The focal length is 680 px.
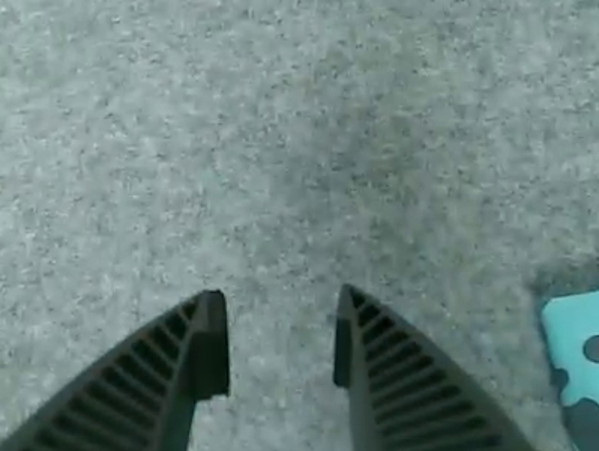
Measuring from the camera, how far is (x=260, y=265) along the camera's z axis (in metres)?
0.281

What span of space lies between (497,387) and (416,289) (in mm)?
47

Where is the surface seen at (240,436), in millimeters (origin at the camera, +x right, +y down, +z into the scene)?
(-23, 81, 263)

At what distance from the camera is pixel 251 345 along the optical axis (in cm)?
27.3

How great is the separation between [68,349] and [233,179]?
9.7 cm

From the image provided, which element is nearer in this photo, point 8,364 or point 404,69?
point 8,364

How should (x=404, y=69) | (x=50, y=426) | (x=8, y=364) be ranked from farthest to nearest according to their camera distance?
1. (x=404, y=69)
2. (x=8, y=364)
3. (x=50, y=426)

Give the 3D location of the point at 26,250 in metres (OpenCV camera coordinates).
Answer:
(-0.117, 0.011, 0.285)

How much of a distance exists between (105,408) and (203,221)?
0.628 ft

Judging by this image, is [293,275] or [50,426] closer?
[50,426]

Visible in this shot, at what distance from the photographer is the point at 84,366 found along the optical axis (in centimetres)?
27.1

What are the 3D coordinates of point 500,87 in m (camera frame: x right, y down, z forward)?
(0.089, -0.061, 0.302)

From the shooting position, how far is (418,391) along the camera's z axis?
0.337ft

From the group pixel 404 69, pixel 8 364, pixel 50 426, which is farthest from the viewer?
pixel 404 69

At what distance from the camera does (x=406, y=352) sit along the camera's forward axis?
0.113 m

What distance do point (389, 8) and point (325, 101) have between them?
0.056 m

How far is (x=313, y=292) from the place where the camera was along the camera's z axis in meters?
0.278

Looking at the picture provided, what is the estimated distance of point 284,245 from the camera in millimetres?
284

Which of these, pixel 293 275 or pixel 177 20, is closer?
pixel 293 275

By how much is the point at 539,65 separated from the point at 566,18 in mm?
27

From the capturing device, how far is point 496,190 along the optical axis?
0.946 feet

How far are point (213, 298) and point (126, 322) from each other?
0.517 feet

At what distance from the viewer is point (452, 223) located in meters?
0.285
